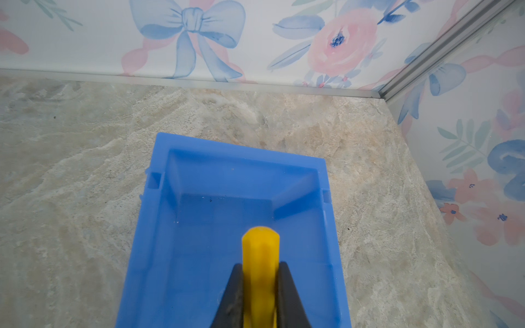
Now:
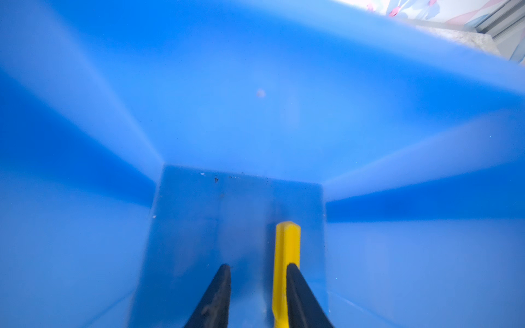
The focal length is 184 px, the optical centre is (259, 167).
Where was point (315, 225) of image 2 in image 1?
[268, 223]
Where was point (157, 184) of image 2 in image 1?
[179, 204]
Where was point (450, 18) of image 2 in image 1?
[360, 87]
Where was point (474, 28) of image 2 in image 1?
[377, 92]
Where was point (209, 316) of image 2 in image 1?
on the gripper
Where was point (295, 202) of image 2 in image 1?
[257, 211]
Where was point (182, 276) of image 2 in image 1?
[195, 253]
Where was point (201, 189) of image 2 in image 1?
[203, 205]
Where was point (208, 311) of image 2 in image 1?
on the gripper
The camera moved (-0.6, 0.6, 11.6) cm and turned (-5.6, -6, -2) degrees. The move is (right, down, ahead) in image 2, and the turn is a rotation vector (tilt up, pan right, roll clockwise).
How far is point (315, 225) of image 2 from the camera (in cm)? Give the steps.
In image 1: (268, 223)
Lens distortion: small
With the camera's turn undone = (268, 223) rotated by (5.6, 6, 2) degrees = (285, 205)
Parallax in x = 285 - 315 = -30 px
Pixels from centre = 285 - 259 = 26 px
Depth = (focal length * move right - pixels from centre * move ahead) / parallax = (184 * (-0.6) - 26 * 11.6) / (-30) = (-110.4 - 301.6) / (-30) = -412 / (-30) = 13.7 cm
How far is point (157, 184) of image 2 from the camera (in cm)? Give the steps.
In image 1: (179, 204)
Lens distortion: small
With the camera's turn undone = (179, 204) rotated by (5.6, 6, 2) degrees = (201, 182)
Parallax in x = 201 - 157 = 44 px
Pixels from centre = 201 - 259 = -58 px
Depth = (focal length * move right - pixels from centre * move ahead) / parallax = (184 * (-0.6) - (-58) * 11.6) / 44 = (-110.4 - (-672.8)) / 44 = 562.4 / 44 = 12.8 cm
